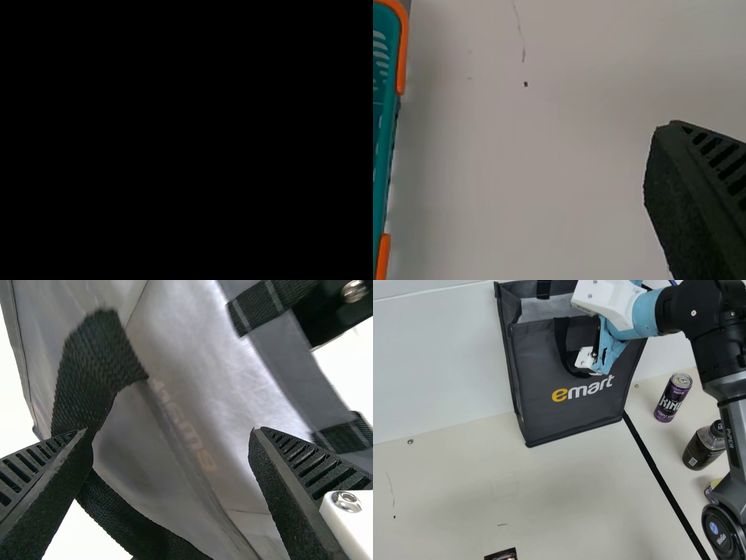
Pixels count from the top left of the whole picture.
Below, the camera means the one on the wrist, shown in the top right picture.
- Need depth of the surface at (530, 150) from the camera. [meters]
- ~0.477 m
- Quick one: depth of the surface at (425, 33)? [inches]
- ~20.4 in
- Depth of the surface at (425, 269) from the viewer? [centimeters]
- ~42.5 cm
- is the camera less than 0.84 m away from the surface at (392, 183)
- Yep
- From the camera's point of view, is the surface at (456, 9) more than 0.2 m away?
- Yep
